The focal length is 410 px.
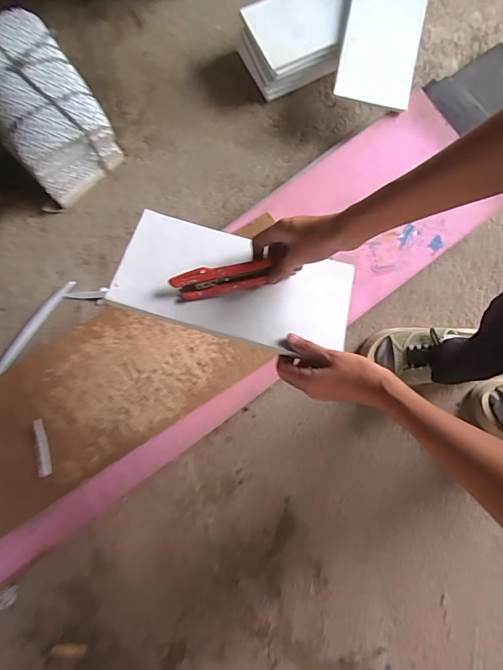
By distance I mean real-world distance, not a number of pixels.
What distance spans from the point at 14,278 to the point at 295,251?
0.578m

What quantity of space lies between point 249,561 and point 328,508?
0.530ft

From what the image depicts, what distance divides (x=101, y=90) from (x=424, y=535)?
1040 mm

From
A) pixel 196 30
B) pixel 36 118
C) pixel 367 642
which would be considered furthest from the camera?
pixel 196 30

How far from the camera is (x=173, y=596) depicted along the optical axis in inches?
27.62

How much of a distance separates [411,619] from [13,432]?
722mm

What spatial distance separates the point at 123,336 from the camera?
0.683 m

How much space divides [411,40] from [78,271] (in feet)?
2.517

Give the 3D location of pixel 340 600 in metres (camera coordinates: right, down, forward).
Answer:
(0.144, 0.437, 0.728)

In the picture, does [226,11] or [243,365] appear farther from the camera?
[226,11]

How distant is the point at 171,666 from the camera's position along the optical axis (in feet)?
2.268

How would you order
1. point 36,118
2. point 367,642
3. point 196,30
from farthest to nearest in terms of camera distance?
point 196,30 → point 367,642 → point 36,118

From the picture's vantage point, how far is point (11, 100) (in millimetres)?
653

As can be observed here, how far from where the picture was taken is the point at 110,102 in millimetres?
781

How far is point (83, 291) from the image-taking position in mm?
739

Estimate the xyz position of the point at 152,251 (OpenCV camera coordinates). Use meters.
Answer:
(-0.122, -0.104, 0.480)

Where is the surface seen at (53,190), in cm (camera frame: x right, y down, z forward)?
(-37.4, -27.3, 72.0)

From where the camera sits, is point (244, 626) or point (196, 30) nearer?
point (244, 626)

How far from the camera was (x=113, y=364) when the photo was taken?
0.676m

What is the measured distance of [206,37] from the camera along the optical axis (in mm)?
795

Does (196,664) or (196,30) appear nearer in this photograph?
(196,664)

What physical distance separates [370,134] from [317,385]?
0.549 m

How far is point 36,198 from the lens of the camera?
0.739 m
